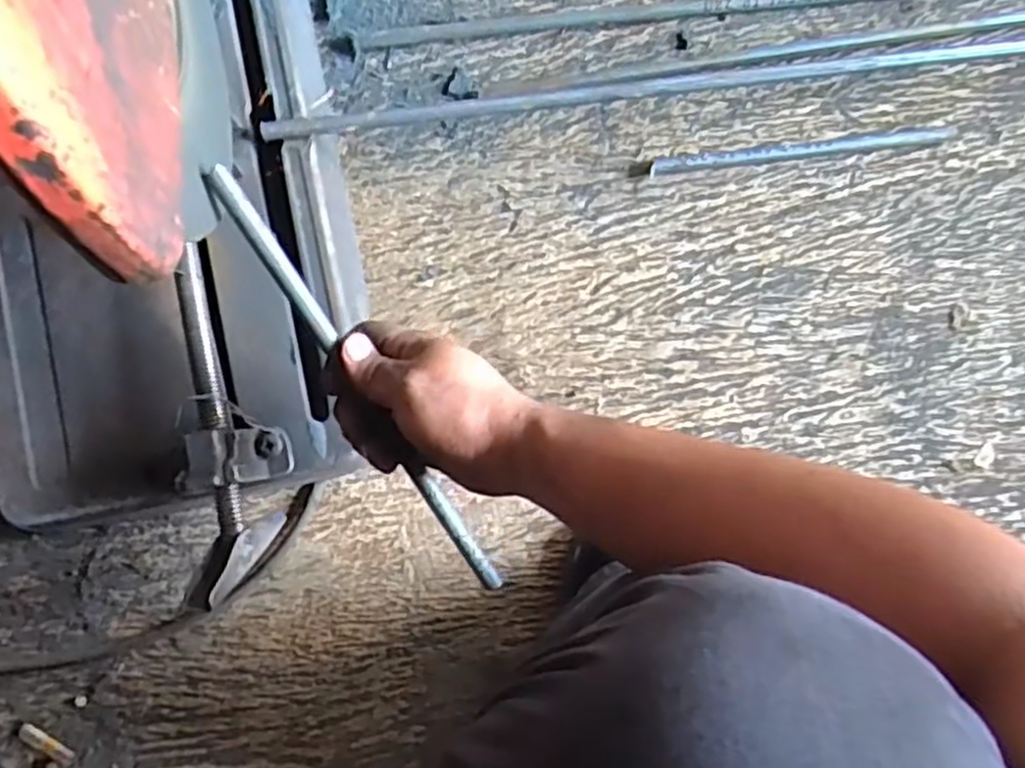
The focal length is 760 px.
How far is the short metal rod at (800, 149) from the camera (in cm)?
61.5
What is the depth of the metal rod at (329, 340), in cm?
43.0
